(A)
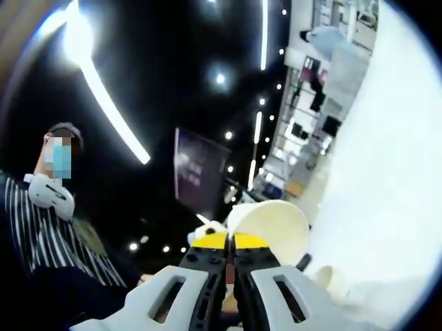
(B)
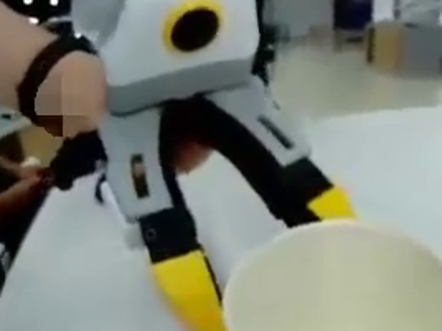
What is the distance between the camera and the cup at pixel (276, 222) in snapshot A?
0.12 m.
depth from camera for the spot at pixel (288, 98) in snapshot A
I'd say 5.05 m.
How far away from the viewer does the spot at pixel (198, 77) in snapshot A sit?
2.19 m from the camera.
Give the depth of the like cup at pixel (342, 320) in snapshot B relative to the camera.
Its depth is about 0.12 m.
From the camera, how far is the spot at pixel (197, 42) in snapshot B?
Somewhere near 0.15 m.
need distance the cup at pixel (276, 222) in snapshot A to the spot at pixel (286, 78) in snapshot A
Around 6.02 m.
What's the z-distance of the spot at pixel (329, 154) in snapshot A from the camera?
About 3.98 m from the camera.
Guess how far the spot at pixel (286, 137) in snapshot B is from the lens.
0.17 m from the camera.
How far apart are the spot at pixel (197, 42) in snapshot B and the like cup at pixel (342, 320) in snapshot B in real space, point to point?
It's about 0.13 m.
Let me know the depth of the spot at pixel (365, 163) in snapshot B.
0.42 m.
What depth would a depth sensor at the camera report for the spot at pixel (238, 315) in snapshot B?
Estimated at 0.10 m.
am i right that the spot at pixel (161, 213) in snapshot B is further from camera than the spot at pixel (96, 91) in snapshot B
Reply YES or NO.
NO
